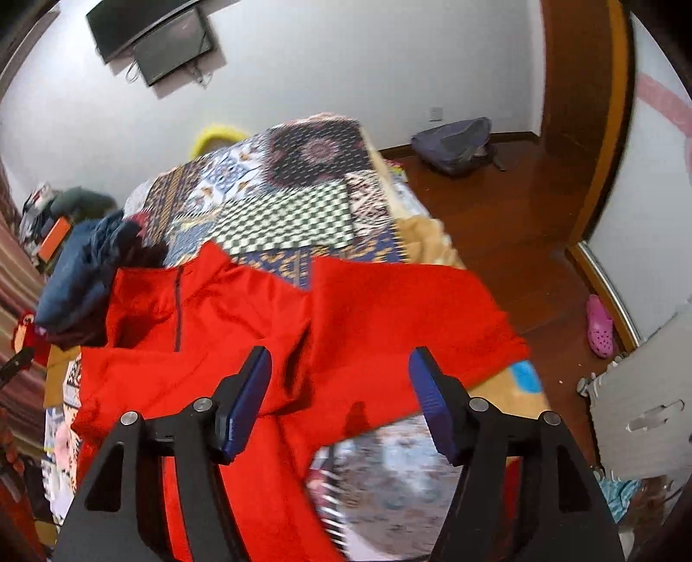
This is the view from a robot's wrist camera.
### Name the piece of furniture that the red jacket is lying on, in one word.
Bed

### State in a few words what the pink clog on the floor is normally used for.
Wearing on the foot

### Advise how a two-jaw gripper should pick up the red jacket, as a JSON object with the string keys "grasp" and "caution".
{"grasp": "pinch a raised fold of the fabric and lift slowly", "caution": "avoid catching the zip or the bedding underneath"}

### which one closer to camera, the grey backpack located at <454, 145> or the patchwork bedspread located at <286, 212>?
The patchwork bedspread

